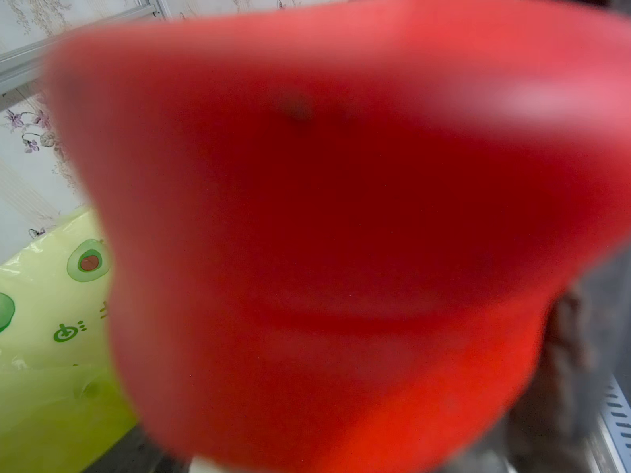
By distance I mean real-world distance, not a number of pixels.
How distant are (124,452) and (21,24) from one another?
2.121ft

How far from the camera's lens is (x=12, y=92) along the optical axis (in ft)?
1.426

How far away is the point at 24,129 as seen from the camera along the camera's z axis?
17.70 inches

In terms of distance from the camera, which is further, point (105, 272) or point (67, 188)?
point (67, 188)

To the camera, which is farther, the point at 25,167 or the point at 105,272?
the point at 25,167

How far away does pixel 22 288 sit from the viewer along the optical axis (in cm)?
26.3

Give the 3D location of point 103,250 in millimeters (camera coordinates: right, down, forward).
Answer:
(-226, 14, 302)

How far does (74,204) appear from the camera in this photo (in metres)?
0.520

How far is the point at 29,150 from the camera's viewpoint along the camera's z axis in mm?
456

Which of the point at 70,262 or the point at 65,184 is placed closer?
the point at 70,262

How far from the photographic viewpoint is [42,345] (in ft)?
0.908

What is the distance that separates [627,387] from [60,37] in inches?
40.80

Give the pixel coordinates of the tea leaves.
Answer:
[565,349]

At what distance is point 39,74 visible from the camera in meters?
0.438

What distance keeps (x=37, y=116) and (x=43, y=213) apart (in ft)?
0.484

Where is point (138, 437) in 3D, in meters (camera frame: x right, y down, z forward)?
(-0.053, 0.057, 0.084)

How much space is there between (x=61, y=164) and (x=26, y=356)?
1.216 feet

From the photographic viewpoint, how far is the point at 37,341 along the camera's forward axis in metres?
0.274
